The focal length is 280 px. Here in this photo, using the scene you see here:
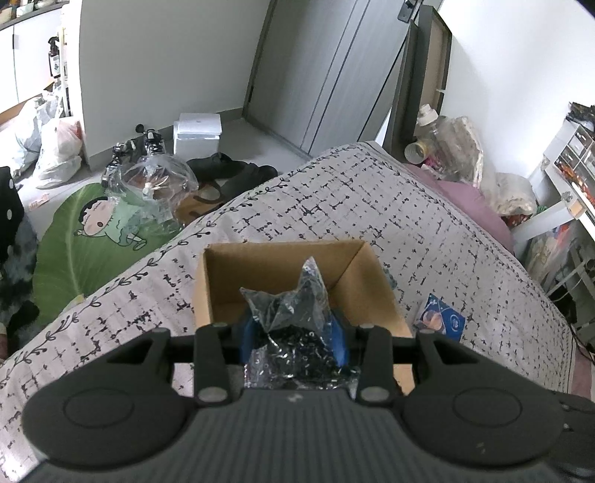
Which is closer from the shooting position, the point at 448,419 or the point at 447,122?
the point at 448,419

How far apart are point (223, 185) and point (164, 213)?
27.6 cm

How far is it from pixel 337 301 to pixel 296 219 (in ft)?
0.436

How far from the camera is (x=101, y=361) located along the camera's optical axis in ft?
0.203

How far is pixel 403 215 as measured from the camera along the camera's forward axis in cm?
46.6

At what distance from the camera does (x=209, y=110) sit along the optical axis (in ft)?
4.196

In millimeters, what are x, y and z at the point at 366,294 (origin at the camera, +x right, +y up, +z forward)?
(72, -46, 265)

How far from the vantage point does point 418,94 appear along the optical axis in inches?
23.38

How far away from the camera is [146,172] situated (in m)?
0.907

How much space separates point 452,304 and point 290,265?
280 millimetres

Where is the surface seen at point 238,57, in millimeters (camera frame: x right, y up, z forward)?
(-283, 971, 1149)

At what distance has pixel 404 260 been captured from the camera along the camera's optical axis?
1.322 feet

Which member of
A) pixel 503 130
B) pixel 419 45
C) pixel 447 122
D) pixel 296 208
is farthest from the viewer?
pixel 503 130

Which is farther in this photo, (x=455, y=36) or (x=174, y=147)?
(x=174, y=147)

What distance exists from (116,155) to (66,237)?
0.370 meters

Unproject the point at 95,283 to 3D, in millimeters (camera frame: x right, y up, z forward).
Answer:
(-599, -107, 671)

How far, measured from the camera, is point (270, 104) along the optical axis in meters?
1.343

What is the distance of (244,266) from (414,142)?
68.9cm

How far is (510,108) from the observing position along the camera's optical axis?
0.664 m

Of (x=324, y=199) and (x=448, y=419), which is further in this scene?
(x=324, y=199)

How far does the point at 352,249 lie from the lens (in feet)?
0.865

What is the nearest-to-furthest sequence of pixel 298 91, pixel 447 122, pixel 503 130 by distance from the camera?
pixel 447 122 < pixel 503 130 < pixel 298 91

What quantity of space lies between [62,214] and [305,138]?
1166 millimetres
